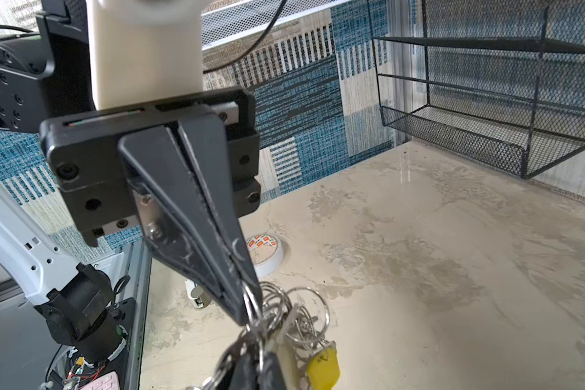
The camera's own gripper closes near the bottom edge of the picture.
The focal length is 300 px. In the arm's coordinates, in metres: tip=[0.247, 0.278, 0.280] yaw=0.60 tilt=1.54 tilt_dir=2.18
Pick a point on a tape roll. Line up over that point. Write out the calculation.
Tape roll: pixel (265, 252)
Spot straight below the gripper: (253, 376)
Error right in the picture: about -0.041 m (measured parallel to the ground, though from here the point appears right of the landing spot)
Error up in the picture: about 0.377 m
Picture right, in the arm's axes = (cos(yaw), sin(yaw)) = (cos(0.60), sin(0.60)) = (0.825, 0.565)
Picture up, in the arm's axes = (-sin(yaw), cos(yaw)) = (-0.565, 0.825)
Move = error right * picture right + error up * picture up = -0.041 * (0.825, 0.565) + 0.377 * (-0.565, 0.825) = (-0.247, 0.288) m
New position = tip + move = (0.247, 0.278) + (-0.247, 0.288) = (0.000, 0.566) m
Length of the move = sqrt((-0.247)^2 + 0.288^2) = 0.379 m
Already lined up (within 0.02 m)? 0.379 >= 0.02, so no
